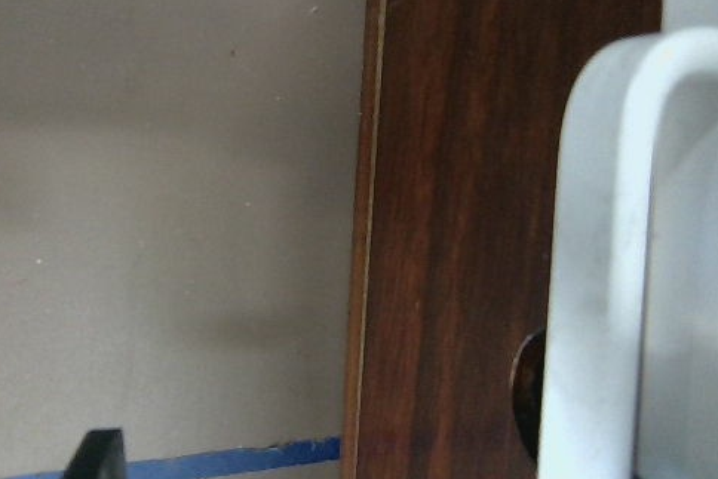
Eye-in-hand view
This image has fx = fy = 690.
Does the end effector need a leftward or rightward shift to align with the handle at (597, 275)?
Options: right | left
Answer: right
